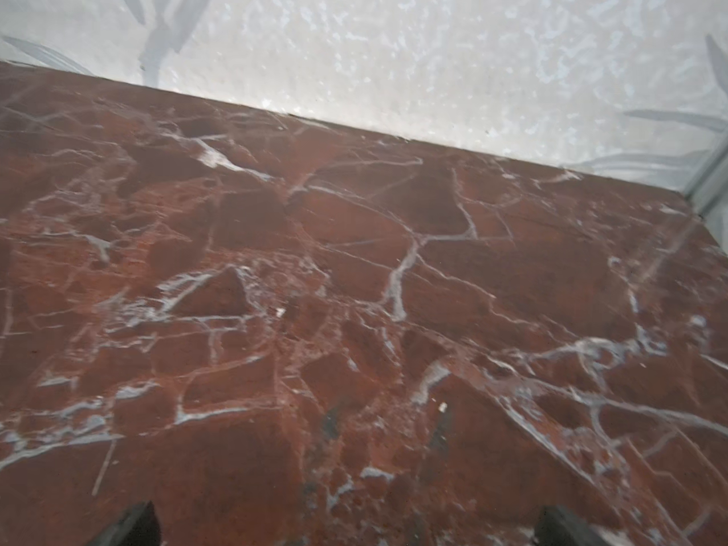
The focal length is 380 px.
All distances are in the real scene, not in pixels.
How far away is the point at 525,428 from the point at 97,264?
257 millimetres

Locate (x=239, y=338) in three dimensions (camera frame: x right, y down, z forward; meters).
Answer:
(-0.069, 0.034, 0.205)

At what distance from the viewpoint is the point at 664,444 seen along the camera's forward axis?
20.4 centimetres

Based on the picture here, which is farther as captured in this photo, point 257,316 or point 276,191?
point 276,191

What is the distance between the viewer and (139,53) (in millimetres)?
417

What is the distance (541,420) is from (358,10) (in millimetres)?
365

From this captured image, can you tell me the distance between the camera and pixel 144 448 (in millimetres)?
158

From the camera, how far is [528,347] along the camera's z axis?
0.772 feet

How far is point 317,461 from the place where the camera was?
16.7cm

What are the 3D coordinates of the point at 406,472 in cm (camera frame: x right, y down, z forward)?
(1.9, 8.5, 17.0)

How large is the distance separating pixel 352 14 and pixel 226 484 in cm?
39.0

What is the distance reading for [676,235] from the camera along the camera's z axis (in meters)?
0.35

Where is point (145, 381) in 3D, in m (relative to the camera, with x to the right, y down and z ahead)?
(-0.107, 0.050, 0.179)

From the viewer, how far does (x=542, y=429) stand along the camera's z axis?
0.650ft

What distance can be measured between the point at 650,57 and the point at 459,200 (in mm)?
228

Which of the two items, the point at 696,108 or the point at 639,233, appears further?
the point at 696,108

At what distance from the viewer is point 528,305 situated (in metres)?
0.26

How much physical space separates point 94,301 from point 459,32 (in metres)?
0.37

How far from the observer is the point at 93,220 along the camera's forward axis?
249 millimetres

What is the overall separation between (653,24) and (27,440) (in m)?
0.53

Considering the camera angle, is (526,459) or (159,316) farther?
(159,316)

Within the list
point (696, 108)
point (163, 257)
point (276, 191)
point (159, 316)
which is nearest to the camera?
point (159, 316)

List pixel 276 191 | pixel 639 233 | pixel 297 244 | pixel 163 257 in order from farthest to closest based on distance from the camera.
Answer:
pixel 639 233 → pixel 276 191 → pixel 297 244 → pixel 163 257
